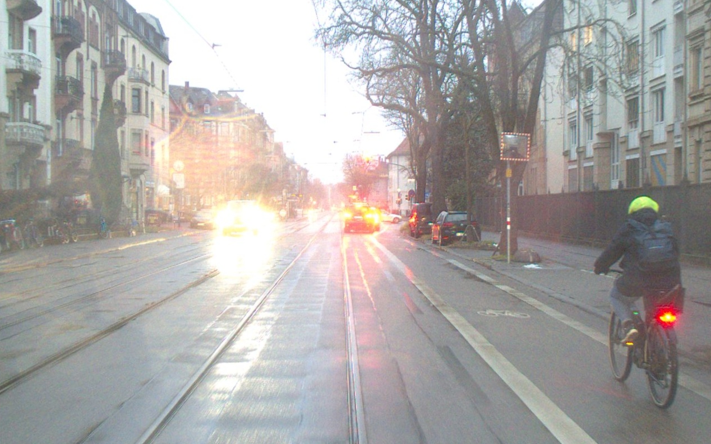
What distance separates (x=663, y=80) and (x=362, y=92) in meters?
15.7

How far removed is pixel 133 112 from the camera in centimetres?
7256

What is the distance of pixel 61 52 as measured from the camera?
55.8 metres

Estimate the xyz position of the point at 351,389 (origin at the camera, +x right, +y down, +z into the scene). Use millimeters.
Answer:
(-30, 1388, 7871)

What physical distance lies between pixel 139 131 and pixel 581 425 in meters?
69.3

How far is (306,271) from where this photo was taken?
70.3 feet

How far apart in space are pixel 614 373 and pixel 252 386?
3125 mm

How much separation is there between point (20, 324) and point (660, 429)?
8.79 m

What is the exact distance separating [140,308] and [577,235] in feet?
85.0

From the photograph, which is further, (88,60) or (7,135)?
(88,60)

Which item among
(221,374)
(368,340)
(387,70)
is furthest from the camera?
(387,70)

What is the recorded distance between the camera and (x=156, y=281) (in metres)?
18.5

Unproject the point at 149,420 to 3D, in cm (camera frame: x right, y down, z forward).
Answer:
(-150, 139, 666)

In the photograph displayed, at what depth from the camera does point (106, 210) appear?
42.6 metres

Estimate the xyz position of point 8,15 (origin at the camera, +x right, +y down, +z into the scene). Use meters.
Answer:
(-17.40, -9.86, 45.30)

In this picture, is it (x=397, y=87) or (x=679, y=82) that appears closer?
(x=679, y=82)

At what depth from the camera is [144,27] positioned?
260 ft

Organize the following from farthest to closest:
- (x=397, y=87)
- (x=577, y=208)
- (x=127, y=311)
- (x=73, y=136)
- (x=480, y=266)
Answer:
1. (x=73, y=136)
2. (x=397, y=87)
3. (x=577, y=208)
4. (x=480, y=266)
5. (x=127, y=311)

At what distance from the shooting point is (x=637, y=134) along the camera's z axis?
46326mm

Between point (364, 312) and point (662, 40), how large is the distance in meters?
33.9

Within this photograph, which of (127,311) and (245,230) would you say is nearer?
(127,311)

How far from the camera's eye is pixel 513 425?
21.1ft

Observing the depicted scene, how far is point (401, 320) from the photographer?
40.5 feet
